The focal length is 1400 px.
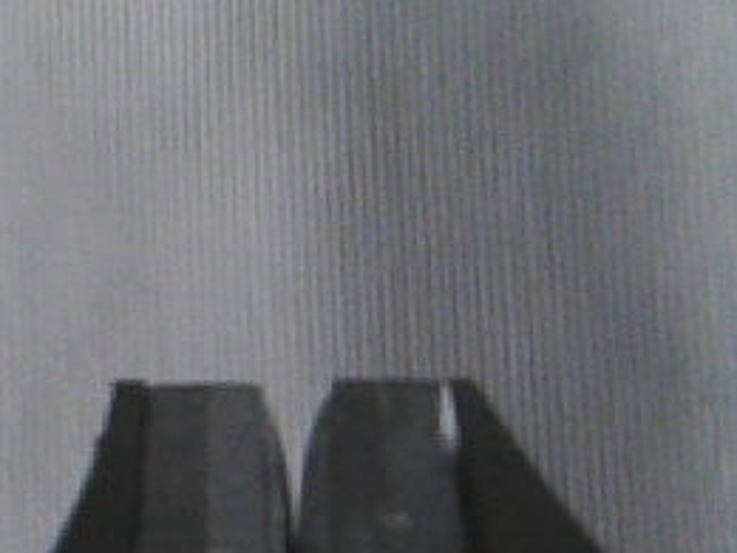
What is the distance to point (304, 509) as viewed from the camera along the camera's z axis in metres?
0.100

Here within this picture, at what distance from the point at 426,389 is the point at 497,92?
182 millimetres

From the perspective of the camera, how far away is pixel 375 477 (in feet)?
0.331

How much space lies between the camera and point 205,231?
281 millimetres

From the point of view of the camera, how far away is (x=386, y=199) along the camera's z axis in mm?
282

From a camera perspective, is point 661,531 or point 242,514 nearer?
point 242,514

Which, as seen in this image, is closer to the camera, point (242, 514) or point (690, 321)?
point (242, 514)

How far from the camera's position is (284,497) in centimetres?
10.1

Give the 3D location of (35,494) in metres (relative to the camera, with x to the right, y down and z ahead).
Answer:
(-0.063, 0.041, 0.271)

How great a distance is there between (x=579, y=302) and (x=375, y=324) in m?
0.040

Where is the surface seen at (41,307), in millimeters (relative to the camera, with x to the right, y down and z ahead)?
(-65, 6, 277)

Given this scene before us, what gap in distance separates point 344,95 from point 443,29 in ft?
0.081

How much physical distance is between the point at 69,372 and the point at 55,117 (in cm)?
5.2

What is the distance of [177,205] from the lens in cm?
28.1

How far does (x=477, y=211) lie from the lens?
0.282 meters

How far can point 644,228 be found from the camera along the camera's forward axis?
281 millimetres

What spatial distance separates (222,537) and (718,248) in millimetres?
202

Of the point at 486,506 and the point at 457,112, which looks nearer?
the point at 486,506

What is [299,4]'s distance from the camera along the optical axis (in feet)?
0.940

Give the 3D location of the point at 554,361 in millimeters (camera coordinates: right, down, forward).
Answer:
(36, 16, 278)

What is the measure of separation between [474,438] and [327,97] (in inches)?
7.35
